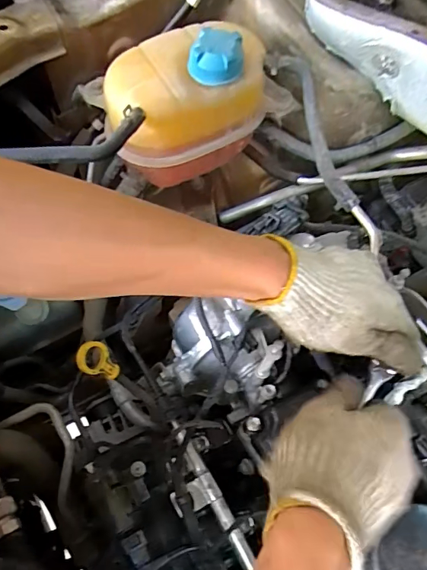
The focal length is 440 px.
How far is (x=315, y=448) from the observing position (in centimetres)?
25.5

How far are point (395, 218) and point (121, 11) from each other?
41.1 centimetres

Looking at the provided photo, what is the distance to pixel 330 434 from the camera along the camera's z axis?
10.30 inches

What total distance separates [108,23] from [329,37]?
21.9 cm

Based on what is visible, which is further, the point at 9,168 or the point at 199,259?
the point at 199,259

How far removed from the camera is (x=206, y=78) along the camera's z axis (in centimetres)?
42.2

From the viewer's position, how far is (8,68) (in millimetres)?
407

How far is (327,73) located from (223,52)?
0.459 feet

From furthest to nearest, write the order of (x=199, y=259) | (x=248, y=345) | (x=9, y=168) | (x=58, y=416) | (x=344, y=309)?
(x=58, y=416), (x=248, y=345), (x=344, y=309), (x=199, y=259), (x=9, y=168)

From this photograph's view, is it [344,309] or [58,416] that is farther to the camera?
[58,416]

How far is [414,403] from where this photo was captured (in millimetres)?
415

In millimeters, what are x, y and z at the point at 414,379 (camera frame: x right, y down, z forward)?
(165, 80, 371)

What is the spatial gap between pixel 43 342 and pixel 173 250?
40.2cm

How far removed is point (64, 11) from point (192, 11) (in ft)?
0.433

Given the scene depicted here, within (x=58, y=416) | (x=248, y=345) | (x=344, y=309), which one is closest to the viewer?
(x=344, y=309)

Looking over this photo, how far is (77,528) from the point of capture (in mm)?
463

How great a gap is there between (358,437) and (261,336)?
0.169 meters

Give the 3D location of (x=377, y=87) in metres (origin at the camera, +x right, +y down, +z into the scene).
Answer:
(0.165, -0.199, 0.479)

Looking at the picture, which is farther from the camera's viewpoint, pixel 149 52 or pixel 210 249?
pixel 149 52

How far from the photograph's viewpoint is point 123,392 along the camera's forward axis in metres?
0.482

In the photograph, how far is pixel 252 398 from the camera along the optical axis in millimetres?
429

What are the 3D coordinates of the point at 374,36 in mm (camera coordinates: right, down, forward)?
(143, -220, 423)

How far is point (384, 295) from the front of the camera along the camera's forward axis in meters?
0.330
